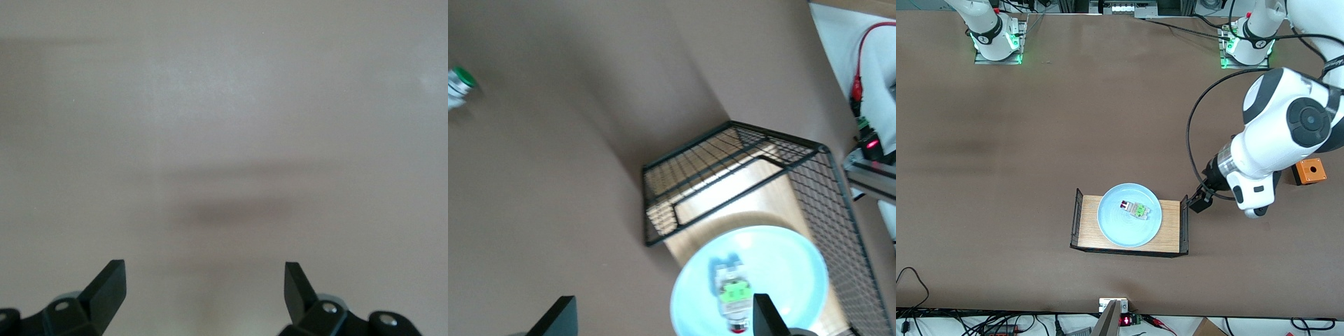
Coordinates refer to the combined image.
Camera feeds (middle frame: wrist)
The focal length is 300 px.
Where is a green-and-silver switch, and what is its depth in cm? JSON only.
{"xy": [452, 85], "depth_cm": 36.8}
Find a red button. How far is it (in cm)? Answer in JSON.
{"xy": [735, 301], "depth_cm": 33.0}
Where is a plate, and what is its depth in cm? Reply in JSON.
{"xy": [787, 266], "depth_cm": 35.5}
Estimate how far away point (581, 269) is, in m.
0.49
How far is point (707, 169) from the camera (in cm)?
32.0
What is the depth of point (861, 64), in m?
0.47
